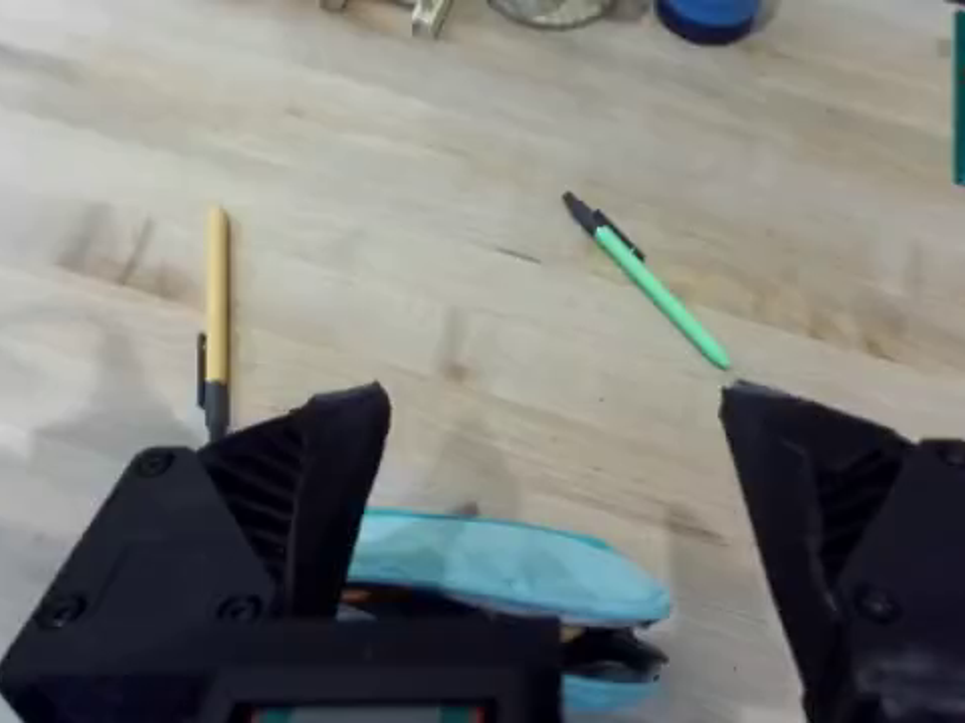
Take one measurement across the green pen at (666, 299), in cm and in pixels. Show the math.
True span ≈ 14.6 cm
Endpoints: (567, 193), (729, 366)
Span in the image = √((729 − 567)² + (366 − 193)²) = 237 px
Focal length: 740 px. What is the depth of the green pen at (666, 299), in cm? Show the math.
Depth = focal length × true span / span in the image = 740 × 14.6 / 237 = 45.6 cm
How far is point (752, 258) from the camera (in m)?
0.459
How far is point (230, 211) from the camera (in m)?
0.442
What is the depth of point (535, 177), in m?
0.468
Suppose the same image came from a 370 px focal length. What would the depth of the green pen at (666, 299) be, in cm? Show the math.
Depth = focal length × true span / span in the image = 370 × 14.6 / 237 = 22.8 cm
